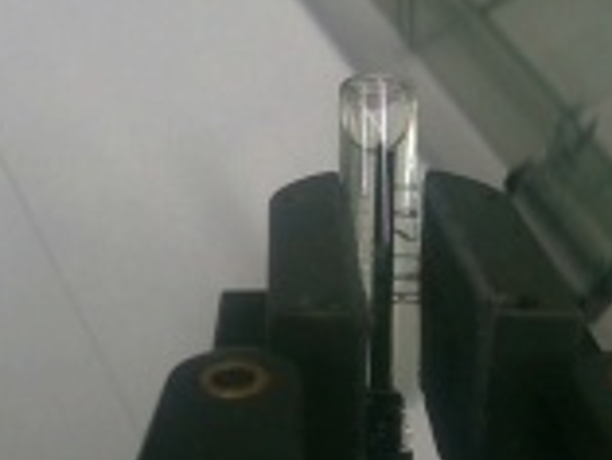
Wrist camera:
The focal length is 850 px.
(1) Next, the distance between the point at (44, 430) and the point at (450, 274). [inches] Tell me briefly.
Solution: The distance from the point at (44, 430) to the point at (450, 274) is 4.4 inches.
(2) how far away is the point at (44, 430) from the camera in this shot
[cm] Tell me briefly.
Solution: The distance between the lens and the point at (44, 430) is 16.9 centimetres.
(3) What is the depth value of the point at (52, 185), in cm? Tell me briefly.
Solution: The point at (52, 185) lies at roughly 18.8 centimetres from the camera.
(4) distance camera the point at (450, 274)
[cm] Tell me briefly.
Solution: The point at (450, 274) sits 8.6 centimetres from the camera.
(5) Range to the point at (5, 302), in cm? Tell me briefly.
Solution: Seen from the camera, the point at (5, 302) lies at a depth of 17.9 centimetres.
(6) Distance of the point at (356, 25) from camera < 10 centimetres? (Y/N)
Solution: N.
